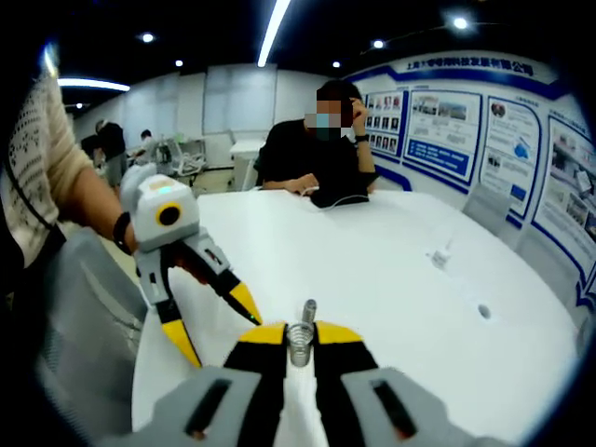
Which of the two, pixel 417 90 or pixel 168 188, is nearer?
pixel 168 188

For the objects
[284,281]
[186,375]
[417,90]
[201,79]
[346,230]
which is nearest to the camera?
[186,375]

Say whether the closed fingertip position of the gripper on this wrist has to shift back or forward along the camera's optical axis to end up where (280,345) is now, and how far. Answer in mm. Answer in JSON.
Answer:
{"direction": "back", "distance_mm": 50}

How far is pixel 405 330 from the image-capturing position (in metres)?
0.237

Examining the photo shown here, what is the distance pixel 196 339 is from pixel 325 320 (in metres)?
0.180

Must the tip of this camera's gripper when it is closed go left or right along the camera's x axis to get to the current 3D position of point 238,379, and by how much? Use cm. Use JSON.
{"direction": "left", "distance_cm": 2.4}

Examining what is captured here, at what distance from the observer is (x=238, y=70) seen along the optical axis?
3.205 meters

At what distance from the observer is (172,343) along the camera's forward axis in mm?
187

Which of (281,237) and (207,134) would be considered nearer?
(281,237)

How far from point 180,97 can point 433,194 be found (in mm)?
5289

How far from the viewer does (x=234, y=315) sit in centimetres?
24.9

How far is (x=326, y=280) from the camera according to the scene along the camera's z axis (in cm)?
33.0

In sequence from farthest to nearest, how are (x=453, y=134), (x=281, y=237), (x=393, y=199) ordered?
1. (x=453, y=134)
2. (x=393, y=199)
3. (x=281, y=237)

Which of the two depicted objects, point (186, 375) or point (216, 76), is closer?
point (186, 375)

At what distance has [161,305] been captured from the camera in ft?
0.463

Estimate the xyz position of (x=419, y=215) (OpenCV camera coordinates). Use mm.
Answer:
(440, -56, 637)

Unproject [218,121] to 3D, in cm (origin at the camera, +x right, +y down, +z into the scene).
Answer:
(-188.9, -248.1, 367.8)

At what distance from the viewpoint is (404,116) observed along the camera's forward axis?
2206 millimetres

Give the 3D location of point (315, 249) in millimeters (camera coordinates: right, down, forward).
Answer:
(29, 39, 411)

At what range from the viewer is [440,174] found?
1867 mm

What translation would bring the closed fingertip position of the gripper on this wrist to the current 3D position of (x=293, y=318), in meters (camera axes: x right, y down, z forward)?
(-0.015, 0.062, 0.132)

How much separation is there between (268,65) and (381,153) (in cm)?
332.7

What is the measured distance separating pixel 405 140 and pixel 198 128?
4193mm

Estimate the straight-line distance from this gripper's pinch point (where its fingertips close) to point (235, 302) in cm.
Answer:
9.6

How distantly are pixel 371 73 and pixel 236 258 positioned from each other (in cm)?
404.5

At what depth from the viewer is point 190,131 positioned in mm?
3587

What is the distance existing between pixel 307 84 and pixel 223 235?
488.8 cm
